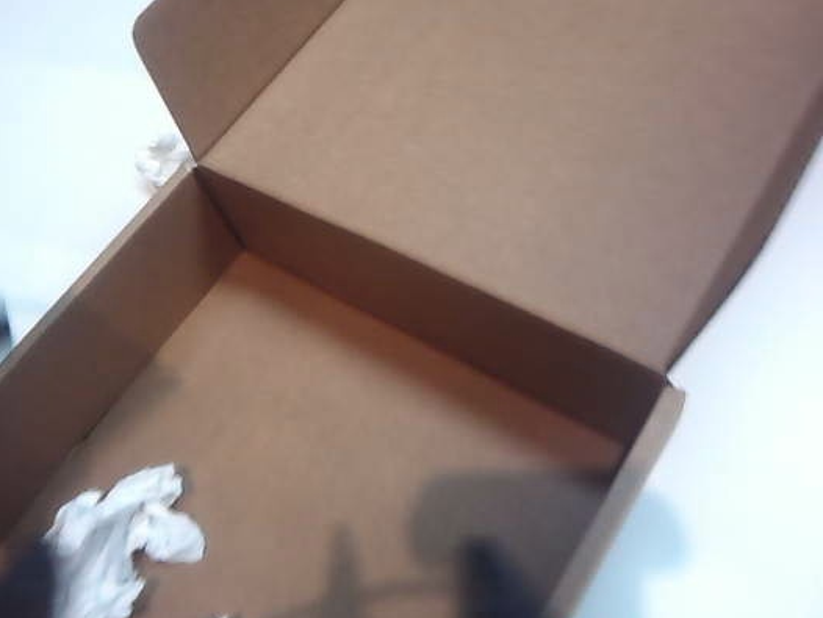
For alignment with the small white scrap at pixel (97,529), the direction of travel is left.
The small white scrap at pixel (97,529) sits 0.256 m from the camera.
Compared with the fingertips, the box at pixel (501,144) sits off to the side by 0.066 m right.
